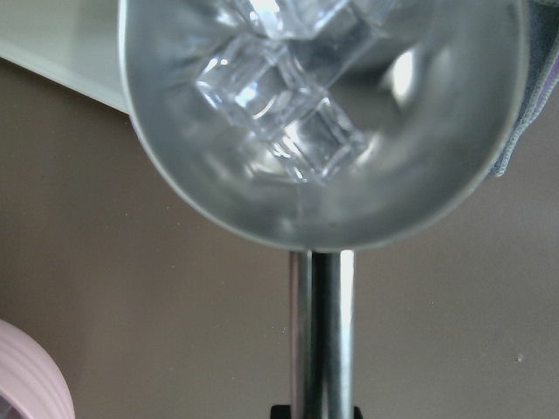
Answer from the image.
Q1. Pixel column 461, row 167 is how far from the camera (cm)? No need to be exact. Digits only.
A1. 10

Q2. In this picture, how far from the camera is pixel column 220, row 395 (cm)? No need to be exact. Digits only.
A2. 33

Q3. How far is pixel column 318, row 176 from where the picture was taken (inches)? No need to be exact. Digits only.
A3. 4

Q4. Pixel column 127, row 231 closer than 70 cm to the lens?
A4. yes

